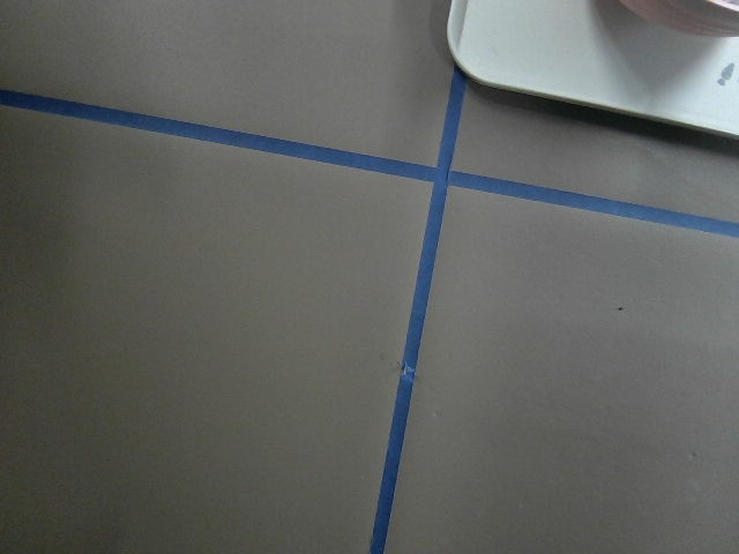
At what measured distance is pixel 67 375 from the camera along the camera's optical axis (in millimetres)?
361

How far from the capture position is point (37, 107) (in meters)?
0.35

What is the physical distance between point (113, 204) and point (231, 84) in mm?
112

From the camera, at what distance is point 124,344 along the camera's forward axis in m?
0.36

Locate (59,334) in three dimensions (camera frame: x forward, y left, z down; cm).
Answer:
(36.0, 20.9, 3.6)

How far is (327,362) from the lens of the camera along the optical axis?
1.199 feet

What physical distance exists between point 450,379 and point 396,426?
0.05m

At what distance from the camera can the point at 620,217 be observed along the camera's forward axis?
36.7 centimetres

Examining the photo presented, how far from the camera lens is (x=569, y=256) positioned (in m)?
0.37

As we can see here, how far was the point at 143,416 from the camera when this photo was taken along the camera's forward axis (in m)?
0.36

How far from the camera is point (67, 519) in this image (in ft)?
1.19

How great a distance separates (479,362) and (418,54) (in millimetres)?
213

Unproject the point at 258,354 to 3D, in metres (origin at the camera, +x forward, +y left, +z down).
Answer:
(0.364, 0.076, 0.051)

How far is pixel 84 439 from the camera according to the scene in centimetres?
36.3

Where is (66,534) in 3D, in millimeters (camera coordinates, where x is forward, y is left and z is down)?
(364, 207, 174)

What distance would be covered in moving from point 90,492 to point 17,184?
0.21 metres

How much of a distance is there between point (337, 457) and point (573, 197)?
0.24 meters

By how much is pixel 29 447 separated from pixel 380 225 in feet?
0.92
